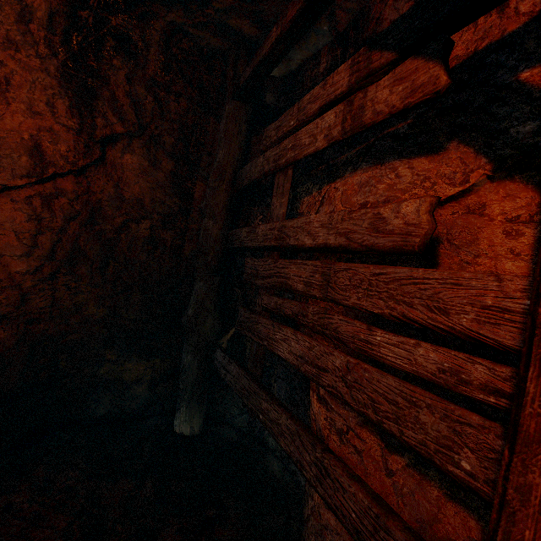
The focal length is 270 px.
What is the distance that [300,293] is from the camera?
6.09 feet

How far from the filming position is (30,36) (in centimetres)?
240

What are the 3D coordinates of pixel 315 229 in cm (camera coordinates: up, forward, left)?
(27, 176, -29)

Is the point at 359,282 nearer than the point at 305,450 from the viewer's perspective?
Yes

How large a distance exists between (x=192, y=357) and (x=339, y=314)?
2189 mm

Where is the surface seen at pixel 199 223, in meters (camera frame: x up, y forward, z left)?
(0.59, 3.41, 0.89)

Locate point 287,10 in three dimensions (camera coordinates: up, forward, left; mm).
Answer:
(2044, 2127, -136)

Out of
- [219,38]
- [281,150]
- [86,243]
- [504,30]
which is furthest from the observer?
[219,38]

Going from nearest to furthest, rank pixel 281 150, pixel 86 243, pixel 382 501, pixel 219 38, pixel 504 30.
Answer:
1. pixel 382 501
2. pixel 504 30
3. pixel 281 150
4. pixel 86 243
5. pixel 219 38

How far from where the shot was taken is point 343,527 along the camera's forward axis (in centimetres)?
135

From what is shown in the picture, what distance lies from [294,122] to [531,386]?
7.13ft

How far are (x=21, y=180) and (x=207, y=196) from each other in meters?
1.65

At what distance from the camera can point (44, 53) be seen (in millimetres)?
2508

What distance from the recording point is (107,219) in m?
2.97

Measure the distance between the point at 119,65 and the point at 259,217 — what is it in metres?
2.19

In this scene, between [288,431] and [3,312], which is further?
[3,312]

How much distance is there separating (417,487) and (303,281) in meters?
1.19

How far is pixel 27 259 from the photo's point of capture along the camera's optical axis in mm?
2449

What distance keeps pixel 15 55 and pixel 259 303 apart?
304cm

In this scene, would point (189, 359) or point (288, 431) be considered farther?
point (189, 359)

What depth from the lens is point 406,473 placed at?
4.27ft

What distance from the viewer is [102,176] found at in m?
2.86

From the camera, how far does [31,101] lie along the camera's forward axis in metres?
2.42
